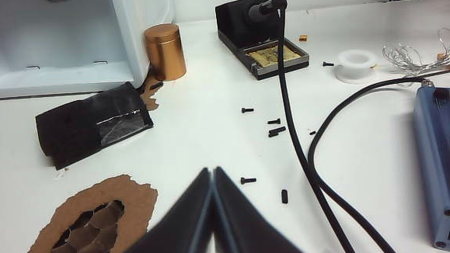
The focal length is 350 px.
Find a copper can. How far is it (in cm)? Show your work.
Location: (164, 50)
Endpoints: (159, 25), (170, 81)
Size in the image = √((170 - 159)² + (81 - 25)²) = 57 px
Actual size ≈ 7.5 cm
Distance from the camera = focal length · actual size / size in the image = 350 · 7.5 / 57 = 46.1 cm
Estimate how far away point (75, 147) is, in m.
0.354
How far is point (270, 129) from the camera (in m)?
0.360
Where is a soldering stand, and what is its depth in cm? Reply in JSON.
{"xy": [259, 38], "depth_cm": 51.2}
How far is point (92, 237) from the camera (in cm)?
28.3
